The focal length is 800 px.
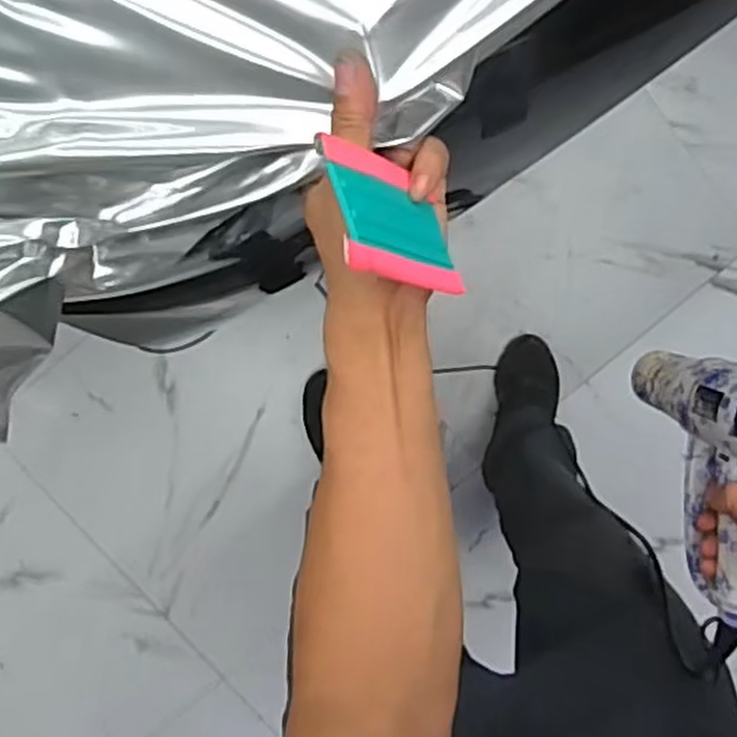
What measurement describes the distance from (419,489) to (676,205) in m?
1.06

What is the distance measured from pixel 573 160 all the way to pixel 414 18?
0.95m

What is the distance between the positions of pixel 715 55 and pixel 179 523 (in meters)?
1.19

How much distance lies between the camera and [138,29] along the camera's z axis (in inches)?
16.45

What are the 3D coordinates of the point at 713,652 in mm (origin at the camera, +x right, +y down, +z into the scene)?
(262, 215, 605)

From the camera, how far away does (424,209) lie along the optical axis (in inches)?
17.56

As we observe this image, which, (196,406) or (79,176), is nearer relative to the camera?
(79,176)

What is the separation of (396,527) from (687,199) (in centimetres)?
108.8

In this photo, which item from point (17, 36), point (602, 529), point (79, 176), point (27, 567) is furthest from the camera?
point (27, 567)

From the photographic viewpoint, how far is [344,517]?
17.40 inches

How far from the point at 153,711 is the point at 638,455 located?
987 millimetres

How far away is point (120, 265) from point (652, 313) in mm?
1081

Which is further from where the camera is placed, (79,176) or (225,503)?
(225,503)

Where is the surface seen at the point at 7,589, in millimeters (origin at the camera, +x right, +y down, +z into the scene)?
(-639, 390, 1452)

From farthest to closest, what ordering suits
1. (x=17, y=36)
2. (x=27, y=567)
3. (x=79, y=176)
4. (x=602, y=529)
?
(x=27, y=567), (x=602, y=529), (x=79, y=176), (x=17, y=36)

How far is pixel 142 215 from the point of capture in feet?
1.54

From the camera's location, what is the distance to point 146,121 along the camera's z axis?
1.466 ft

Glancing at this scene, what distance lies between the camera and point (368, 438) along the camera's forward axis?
443 millimetres

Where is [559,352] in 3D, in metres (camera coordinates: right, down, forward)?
(0.330, -0.027, 1.366)

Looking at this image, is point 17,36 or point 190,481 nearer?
point 17,36

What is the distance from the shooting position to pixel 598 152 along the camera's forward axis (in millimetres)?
1288

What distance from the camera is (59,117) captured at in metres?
0.43

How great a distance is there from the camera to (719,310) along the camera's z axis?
1.36 metres
